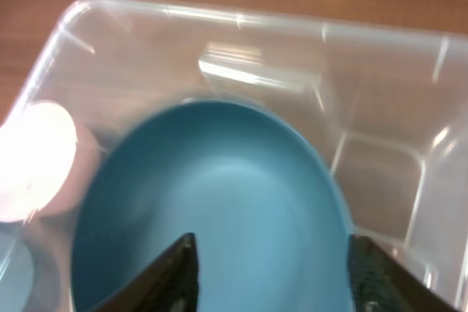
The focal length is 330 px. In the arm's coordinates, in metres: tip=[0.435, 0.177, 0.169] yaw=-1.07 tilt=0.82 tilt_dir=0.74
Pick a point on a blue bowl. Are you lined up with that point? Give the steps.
Blue bowl: pixel (214, 200)
Going straight down, the gripper lands at: (329, 252)
Error right in the picture: about -0.094 m
Error up in the picture: about 0.039 m
Picture right, in the arm's axes = (cos(yaw), sin(yaw)) = (cos(-1.07), sin(-1.07)) = (0.480, -0.877)
Picture up, in the arm's axes = (-sin(yaw), cos(yaw)) = (0.877, 0.480)
Move = error right * picture right + error up * picture up = -0.094 * (0.480, -0.877) + 0.039 * (0.877, 0.480) = (-0.011, 0.101) m
New position = tip + move = (0.435, 0.177) + (-0.011, 0.101) = (0.424, 0.278) m
Length of the move = sqrt((-0.011)^2 + 0.101^2) = 0.102 m
Lined up (within 0.02 m)? 0.102 >= 0.02, so no
